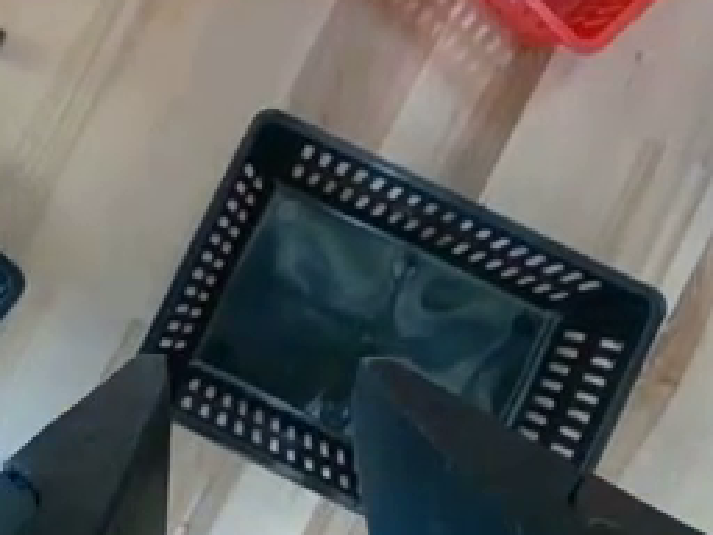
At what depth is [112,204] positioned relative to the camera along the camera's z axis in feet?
1.193

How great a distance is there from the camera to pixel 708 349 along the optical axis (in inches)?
15.54

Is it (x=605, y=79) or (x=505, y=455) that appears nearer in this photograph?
(x=505, y=455)

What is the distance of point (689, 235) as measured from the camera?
394 millimetres

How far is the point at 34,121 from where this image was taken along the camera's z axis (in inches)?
14.15

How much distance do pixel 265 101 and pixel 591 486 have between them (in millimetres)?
313

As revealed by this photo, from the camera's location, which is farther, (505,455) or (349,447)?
(349,447)

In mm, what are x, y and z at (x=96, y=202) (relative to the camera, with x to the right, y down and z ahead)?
(-108, -27, 363)

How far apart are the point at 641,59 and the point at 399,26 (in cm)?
10.0

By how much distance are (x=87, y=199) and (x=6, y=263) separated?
0.057m

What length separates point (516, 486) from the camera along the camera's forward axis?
76 millimetres

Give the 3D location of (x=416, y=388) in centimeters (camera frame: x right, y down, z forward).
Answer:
(0.6, 1.3, 9.7)

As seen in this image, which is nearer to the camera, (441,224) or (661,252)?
(441,224)

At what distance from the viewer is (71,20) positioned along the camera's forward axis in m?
0.362

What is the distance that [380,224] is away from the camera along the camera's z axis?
0.369 metres

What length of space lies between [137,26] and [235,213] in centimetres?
9.6

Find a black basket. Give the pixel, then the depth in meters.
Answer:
(396, 338), 0.375 meters

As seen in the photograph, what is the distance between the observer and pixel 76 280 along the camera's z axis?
36.1 centimetres
